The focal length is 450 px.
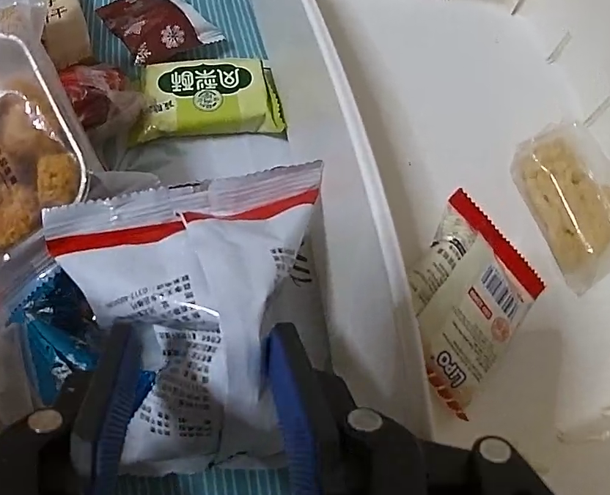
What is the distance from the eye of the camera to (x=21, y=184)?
12.8 centimetres

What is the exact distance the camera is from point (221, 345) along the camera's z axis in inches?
4.59

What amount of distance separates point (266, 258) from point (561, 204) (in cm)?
17.4

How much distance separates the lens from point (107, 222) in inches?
5.10

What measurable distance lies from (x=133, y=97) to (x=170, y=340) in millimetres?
119

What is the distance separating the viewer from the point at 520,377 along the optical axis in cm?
19.9

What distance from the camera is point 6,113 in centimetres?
12.3

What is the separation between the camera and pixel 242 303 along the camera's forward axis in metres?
0.120

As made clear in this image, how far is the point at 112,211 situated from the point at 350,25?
20.6cm

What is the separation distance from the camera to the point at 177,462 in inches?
5.31

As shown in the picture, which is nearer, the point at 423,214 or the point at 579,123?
the point at 423,214

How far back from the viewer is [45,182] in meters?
0.131

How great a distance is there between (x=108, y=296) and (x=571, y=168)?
0.235 m

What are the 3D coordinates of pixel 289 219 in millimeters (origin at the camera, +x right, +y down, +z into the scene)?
(-5, -9, 144)

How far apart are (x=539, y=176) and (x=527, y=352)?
9.2 centimetres

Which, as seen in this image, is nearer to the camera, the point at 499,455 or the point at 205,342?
the point at 499,455

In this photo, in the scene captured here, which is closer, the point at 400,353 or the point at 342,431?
the point at 342,431

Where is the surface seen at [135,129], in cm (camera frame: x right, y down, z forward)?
(-7.8, -5.5, 19.3)

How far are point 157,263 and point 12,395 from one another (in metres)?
0.089

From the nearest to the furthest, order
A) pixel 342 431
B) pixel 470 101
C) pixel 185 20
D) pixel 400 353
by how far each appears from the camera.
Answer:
pixel 342 431 → pixel 400 353 → pixel 185 20 → pixel 470 101

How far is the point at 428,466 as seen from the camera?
0.076 metres

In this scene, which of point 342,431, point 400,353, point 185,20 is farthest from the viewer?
point 185,20

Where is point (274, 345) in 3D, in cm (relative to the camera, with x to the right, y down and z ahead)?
(-0.7, 2.5, 11.3)
